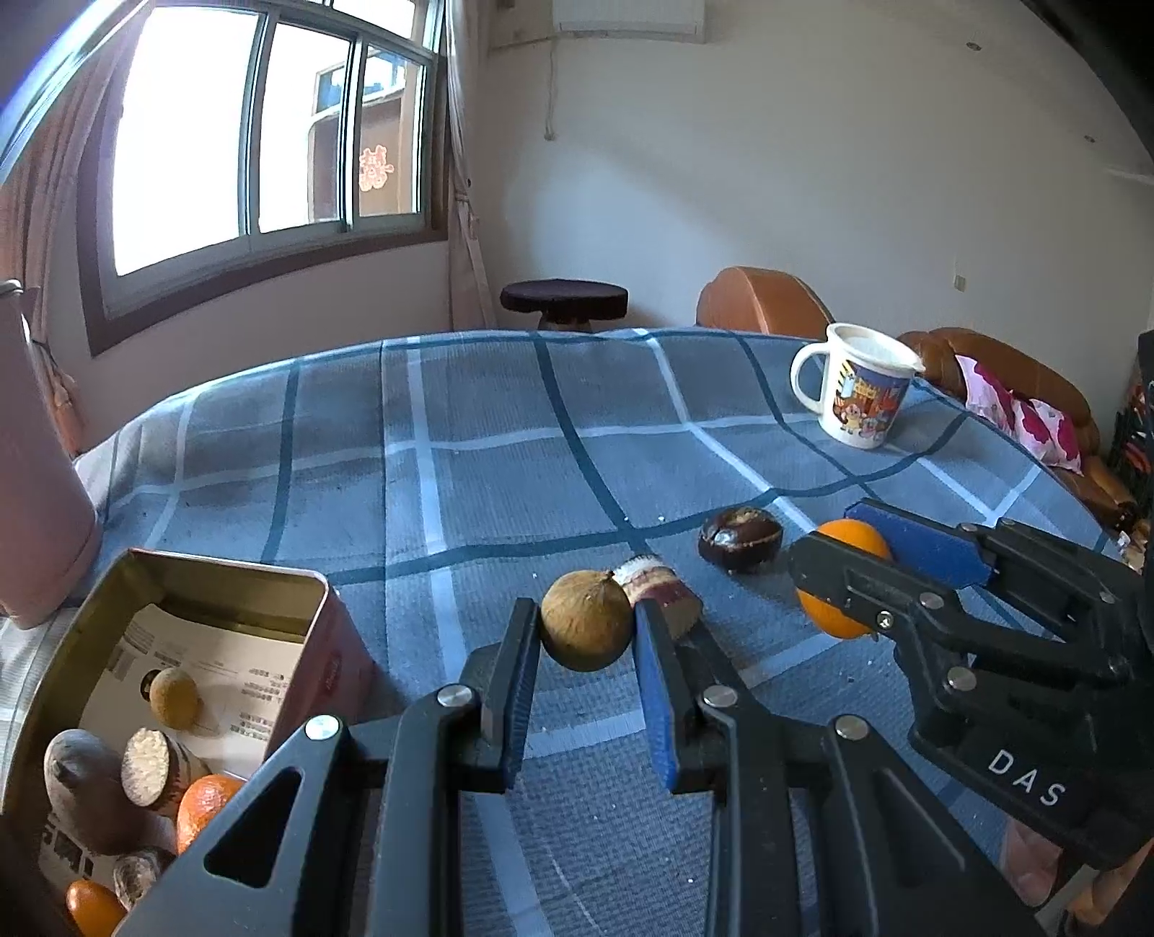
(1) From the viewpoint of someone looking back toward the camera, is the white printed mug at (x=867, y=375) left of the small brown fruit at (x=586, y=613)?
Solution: yes
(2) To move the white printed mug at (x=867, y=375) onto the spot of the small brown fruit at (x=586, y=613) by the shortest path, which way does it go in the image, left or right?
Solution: left
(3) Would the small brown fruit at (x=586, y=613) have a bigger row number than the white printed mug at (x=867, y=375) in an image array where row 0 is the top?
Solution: yes
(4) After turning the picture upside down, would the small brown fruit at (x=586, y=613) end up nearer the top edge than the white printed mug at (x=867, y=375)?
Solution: yes
